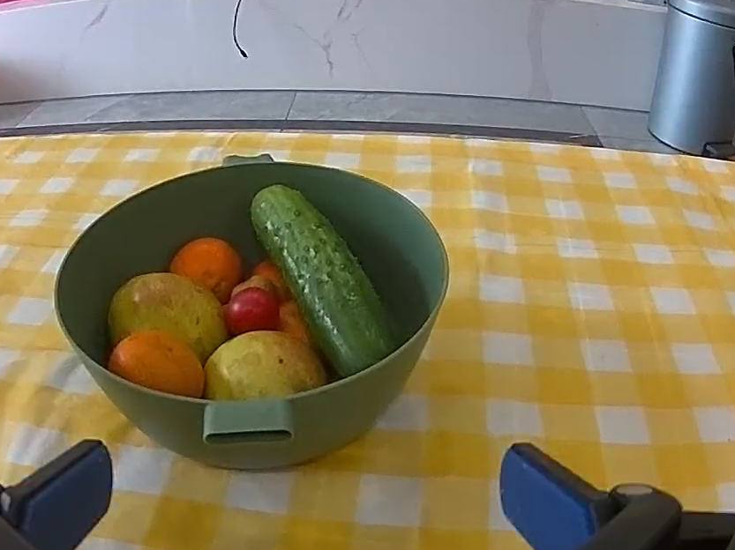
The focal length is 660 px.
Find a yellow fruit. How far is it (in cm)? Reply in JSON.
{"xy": [158, 301], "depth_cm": 32.9}
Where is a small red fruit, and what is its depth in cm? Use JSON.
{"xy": [251, 308], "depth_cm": 33.7}
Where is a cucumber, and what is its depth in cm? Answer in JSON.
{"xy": [340, 305], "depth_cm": 31.2}
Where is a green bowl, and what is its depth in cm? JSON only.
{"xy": [398, 245], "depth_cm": 36.6}
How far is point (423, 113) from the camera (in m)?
1.626
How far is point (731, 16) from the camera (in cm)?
122.5
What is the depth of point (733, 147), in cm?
141.0
